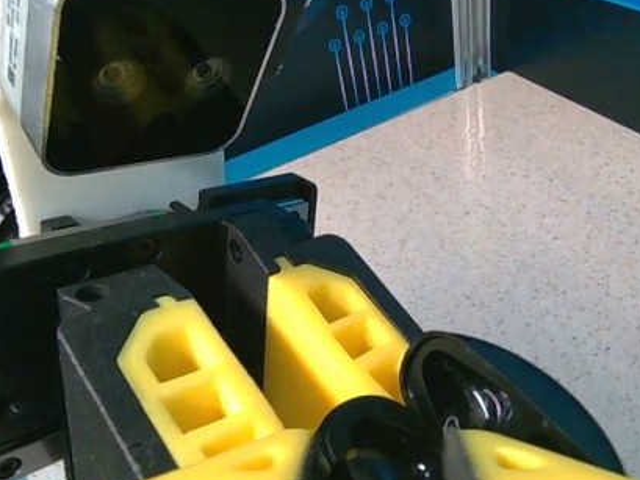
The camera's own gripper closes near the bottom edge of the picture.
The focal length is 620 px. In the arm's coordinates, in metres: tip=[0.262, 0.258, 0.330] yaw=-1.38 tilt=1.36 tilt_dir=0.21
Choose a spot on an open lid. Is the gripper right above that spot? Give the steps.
Open lid: at (506, 402)
Where the gripper would land: (383, 460)
Offset right in the picture ≈ 0.021 m
Offset up in the picture ≈ 0.011 m
Picture right, in the arm's axes = (cos(yaw), sin(yaw)) = (cos(-1.38), sin(-1.38)) = (0.190, -0.982)
Picture up, in the arm's axes = (-sin(yaw), cos(yaw)) = (0.982, 0.190)
Move = offset right × picture right + offset up × picture up = 0.021 × (0.190, -0.982) + 0.011 × (0.982, 0.190) = (0.015, -0.019) m
Goal = tip + move = (0.262, 0.258) + (0.015, -0.019) = (0.277, 0.239) m
Length of the move = √(0.015² + (-0.019)²) = 0.024 m
Lined up (within 0.02 m)? 0.024 ≥ 0.02, so no
